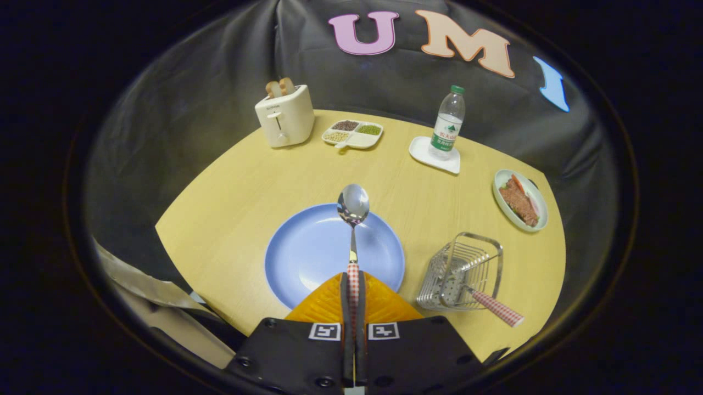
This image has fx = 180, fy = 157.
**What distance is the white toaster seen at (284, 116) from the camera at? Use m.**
0.380 metres, roughly.

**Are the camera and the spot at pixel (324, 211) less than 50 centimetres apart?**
Yes

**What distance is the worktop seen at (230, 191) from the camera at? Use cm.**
It's about 38.4 centimetres away.

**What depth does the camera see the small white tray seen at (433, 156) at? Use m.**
Close to 0.422 metres.

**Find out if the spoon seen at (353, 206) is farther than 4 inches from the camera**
Yes

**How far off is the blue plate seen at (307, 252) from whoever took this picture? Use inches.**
Roughly 10.9 inches from the viewpoint.

